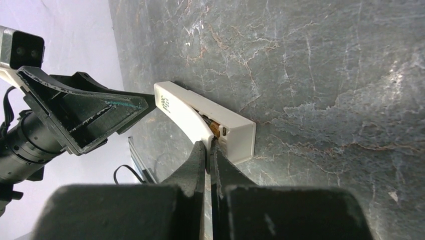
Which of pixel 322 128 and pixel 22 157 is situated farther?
pixel 22 157

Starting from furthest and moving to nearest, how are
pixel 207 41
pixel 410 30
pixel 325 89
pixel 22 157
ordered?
1. pixel 22 157
2. pixel 207 41
3. pixel 325 89
4. pixel 410 30

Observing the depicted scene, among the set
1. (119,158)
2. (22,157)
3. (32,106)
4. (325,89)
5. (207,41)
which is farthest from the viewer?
(119,158)

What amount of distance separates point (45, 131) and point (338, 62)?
0.921ft

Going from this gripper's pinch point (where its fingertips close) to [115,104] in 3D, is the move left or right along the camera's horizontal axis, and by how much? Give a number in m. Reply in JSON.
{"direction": "left", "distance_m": 0.096}

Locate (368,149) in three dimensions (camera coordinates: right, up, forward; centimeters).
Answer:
(6.5, -1.2, 8.9)

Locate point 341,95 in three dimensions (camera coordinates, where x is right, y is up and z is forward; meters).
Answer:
(0.057, 0.011, 0.094)

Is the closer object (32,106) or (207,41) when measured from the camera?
(207,41)

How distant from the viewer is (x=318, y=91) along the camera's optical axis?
10.4cm

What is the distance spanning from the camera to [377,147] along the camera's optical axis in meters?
0.086

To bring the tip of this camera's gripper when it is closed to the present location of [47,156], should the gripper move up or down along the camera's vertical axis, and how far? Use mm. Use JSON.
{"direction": "down", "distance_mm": 25}

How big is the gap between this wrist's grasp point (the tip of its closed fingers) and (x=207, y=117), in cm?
2.2

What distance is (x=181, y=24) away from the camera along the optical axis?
0.215 m

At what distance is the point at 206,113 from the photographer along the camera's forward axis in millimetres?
161

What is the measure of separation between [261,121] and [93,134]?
174 millimetres

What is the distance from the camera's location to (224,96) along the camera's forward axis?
0.572 feet

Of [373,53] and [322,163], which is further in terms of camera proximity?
[322,163]

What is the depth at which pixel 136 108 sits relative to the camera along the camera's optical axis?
22.2cm

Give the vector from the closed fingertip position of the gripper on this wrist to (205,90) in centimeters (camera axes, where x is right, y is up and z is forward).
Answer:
(-0.4, 4.5, 5.0)

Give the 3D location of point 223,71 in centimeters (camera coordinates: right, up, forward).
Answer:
(0.9, 3.9, 16.9)

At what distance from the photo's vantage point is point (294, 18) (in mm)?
106

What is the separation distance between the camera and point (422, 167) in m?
0.076

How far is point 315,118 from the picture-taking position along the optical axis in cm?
10.8

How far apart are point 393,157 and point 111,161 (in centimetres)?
78.2

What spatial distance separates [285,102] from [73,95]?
0.203 meters

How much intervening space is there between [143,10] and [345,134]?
0.312 metres

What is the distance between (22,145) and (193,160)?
0.803 ft
